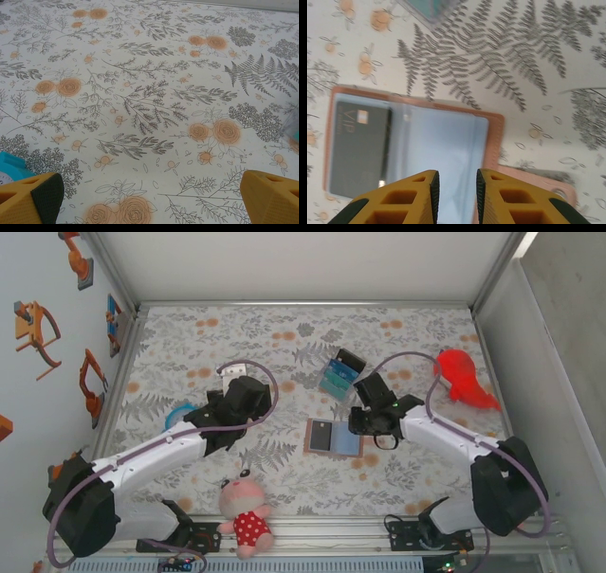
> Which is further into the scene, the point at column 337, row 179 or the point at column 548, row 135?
The point at column 337, row 179.
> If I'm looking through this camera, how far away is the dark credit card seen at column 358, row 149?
162 mm.
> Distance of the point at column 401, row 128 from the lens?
164 mm.
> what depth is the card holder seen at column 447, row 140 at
156 mm.
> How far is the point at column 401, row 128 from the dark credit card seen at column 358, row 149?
43 mm.
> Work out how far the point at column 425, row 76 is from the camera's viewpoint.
157 mm.
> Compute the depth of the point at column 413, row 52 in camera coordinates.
157 mm.
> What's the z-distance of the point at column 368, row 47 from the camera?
166 mm.
